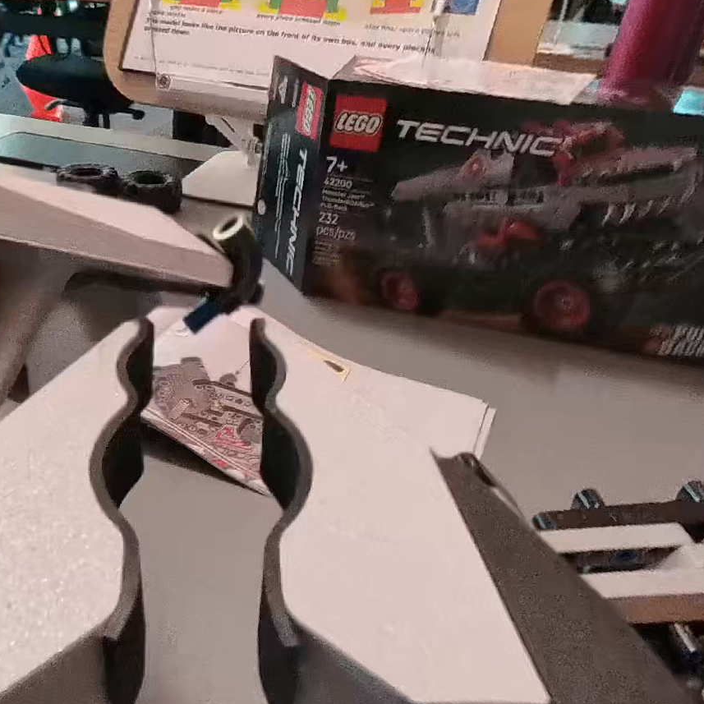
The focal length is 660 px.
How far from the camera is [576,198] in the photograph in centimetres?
42.0

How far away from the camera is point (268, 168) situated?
49.0cm

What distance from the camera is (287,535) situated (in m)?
0.080

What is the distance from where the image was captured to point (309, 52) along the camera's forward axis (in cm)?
52.5

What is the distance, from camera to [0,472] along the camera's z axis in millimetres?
80

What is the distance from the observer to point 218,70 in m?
0.532

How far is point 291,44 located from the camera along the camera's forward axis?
52.7 centimetres

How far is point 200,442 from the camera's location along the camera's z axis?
11.92 inches
